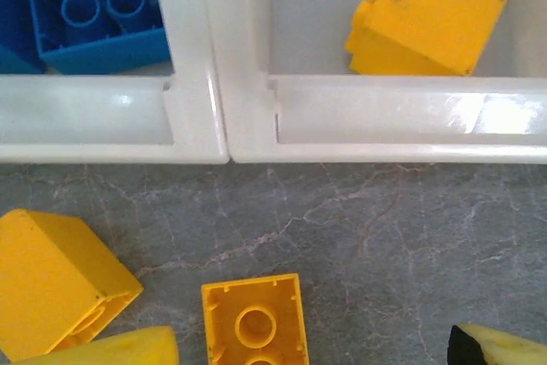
Before approaching the square yellow brick near <53, 281>, the arm must first move 7.8 cm left and 0.1 cm up.
The along-axis distance from the fingertips to the square yellow brick near <53, 281> works out to 2.2 cm.
With respect to the fingers, the long yellow brick near <258, 353> is located on the left.
